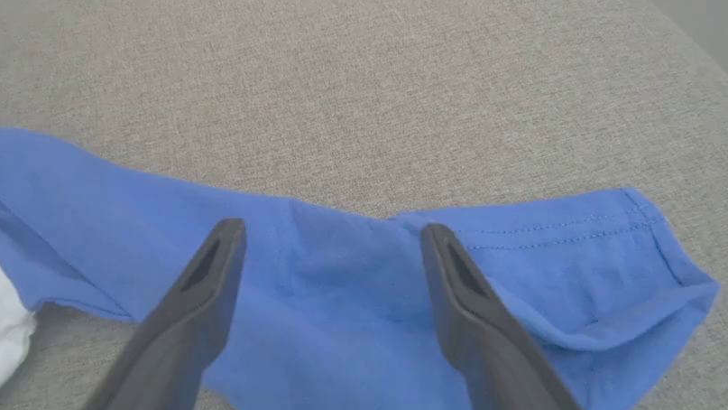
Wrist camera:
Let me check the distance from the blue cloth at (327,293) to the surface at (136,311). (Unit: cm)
The blue cloth at (327,293) and the surface at (136,311) sit about 6.7 cm from each other.
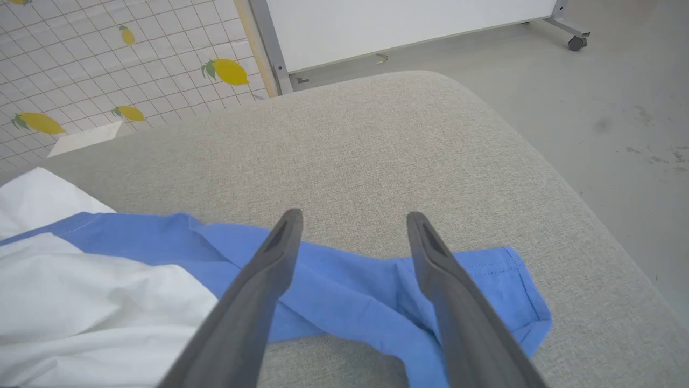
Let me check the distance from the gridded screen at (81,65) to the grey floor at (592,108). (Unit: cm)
The gridded screen at (81,65) and the grey floor at (592,108) sit about 151.1 cm from each other.
